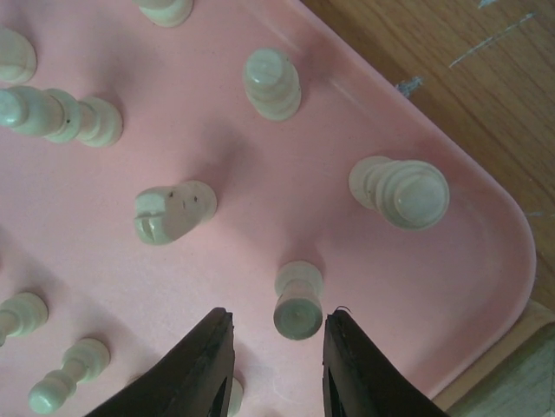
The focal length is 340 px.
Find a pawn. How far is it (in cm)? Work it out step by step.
Location: (408, 191)
Edges: (394, 225), (402, 160)
Size in the image = √((402 - 394)² + (225 - 160)²) = 65 px
Actual size ≈ 1.4 cm
Depth = focal length × actual size / size in the image = 340 × 1.4 / 65 = 7.3 cm
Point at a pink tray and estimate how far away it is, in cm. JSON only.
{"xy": [434, 294], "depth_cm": 12.1}
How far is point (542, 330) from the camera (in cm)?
10.1
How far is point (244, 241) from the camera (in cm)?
12.4
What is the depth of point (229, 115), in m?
0.117
